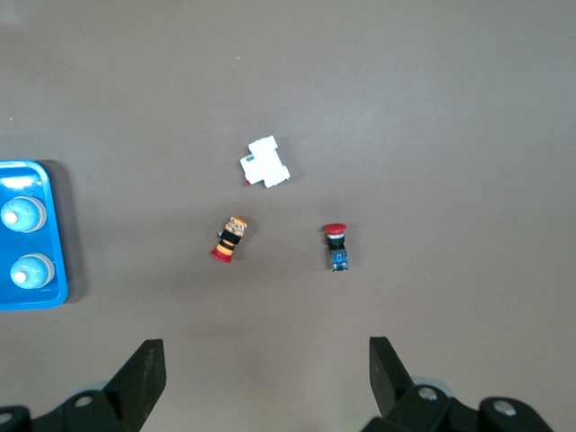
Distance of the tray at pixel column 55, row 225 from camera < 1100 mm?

yes

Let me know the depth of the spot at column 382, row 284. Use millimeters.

644 mm

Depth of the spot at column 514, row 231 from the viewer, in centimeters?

62.6 cm

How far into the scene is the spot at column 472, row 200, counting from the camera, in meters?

0.616 m

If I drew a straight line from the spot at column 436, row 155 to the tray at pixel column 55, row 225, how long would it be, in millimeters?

675 mm

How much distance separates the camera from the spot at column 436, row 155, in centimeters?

60.4 cm

